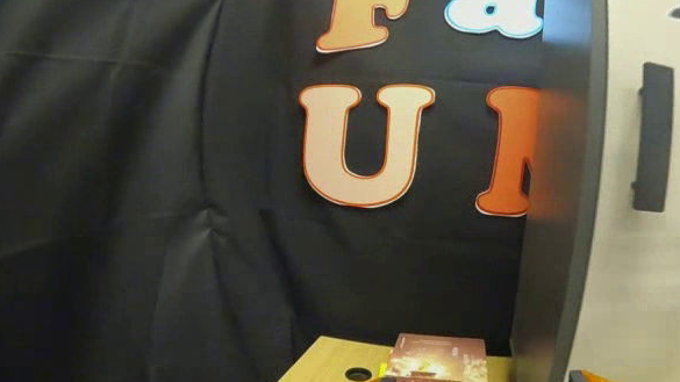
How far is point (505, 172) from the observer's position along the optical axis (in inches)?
28.50

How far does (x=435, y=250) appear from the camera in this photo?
2.614 ft

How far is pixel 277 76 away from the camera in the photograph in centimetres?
92.7

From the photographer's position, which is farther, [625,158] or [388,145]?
[388,145]

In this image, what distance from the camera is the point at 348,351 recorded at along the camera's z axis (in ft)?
2.71

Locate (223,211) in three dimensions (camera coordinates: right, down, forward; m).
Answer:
(-0.308, 0.054, 0.942)

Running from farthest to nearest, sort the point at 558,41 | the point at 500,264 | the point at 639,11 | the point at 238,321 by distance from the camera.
the point at 238,321 > the point at 500,264 > the point at 558,41 > the point at 639,11

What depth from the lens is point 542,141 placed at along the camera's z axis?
0.50 m

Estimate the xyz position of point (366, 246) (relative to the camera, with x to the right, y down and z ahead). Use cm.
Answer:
(5.9, 14.5, 86.4)

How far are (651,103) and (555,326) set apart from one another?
266 millimetres

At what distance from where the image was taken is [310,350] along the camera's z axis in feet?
2.76

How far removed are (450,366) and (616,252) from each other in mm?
401

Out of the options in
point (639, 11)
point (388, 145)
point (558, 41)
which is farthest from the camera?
point (388, 145)

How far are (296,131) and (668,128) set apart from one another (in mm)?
802

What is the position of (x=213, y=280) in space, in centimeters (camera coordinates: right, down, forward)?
(-35.0, 24.5, 92.4)

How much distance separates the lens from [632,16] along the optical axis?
233 millimetres

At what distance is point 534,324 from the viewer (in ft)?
1.38

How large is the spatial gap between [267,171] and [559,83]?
73.0 centimetres

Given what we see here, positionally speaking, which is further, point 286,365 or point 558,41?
point 286,365

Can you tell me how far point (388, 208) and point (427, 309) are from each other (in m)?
0.28

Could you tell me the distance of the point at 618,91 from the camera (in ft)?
0.82

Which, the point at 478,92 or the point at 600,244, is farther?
the point at 478,92

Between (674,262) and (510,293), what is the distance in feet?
1.75
